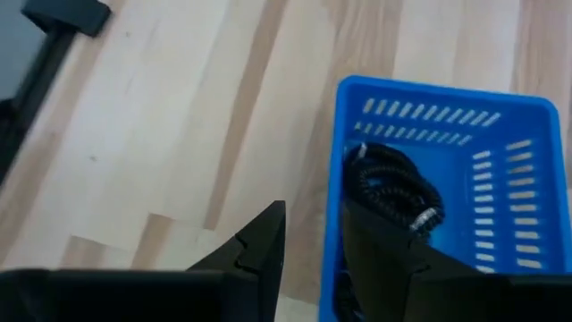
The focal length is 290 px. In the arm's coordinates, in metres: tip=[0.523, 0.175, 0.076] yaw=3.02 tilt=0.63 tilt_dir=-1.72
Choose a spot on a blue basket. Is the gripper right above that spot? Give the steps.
Blue basket: pixel (477, 138)
Spot straight below the gripper: (300, 224)
Offset right in the image ≈ 0.110 m
Offset up in the image ≈ 0.053 m
Image right, in the arm's axes = (cos(yaw), sin(yaw)) = (cos(3.02), sin(3.02)) = (-0.993, 0.121)
Image up, in the arm's axes = (-sin(yaw), cos(yaw)) = (-0.121, -0.993)
Move = offset right · image right + offset up · image up = 0.110 · (-0.993, 0.121) + 0.053 · (-0.121, -0.993) = (-0.116, -0.039) m
Goal = tip + move = (0.523, 0.175) + (-0.116, -0.039) = (0.407, 0.136) m
Distance to move = √((-0.116)² + (-0.039)²) = 0.122 m
Lined up (within 0.02 m)? 0.122 ≥ 0.02, so no
